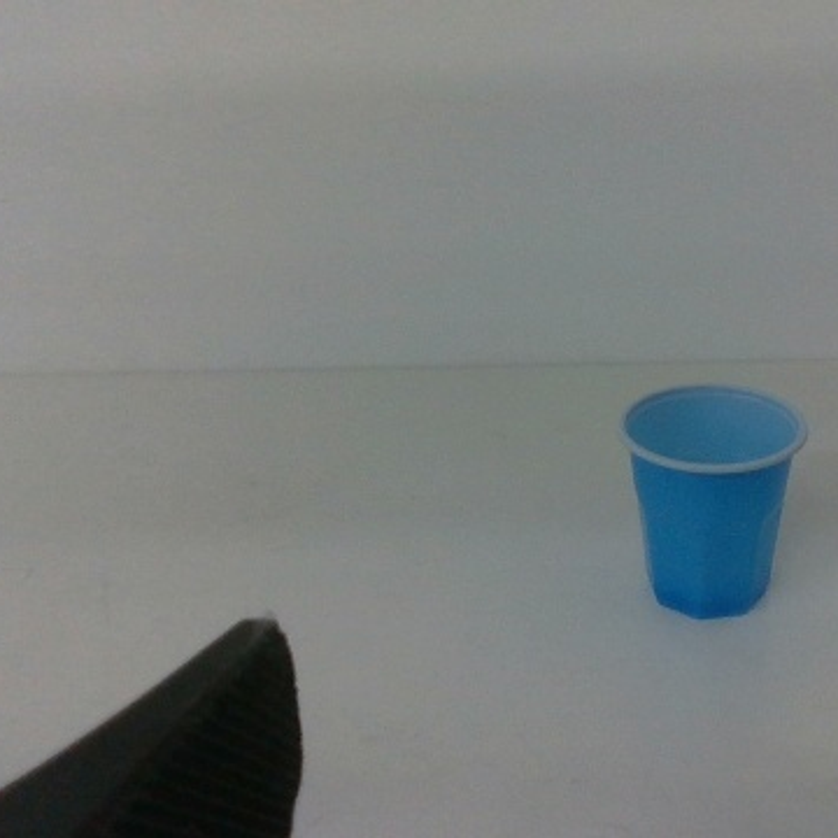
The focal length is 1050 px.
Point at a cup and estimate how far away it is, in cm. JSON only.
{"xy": [711, 434], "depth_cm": 43.4}
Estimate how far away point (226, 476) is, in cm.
54.5
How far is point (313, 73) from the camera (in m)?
0.58
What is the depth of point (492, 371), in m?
0.66
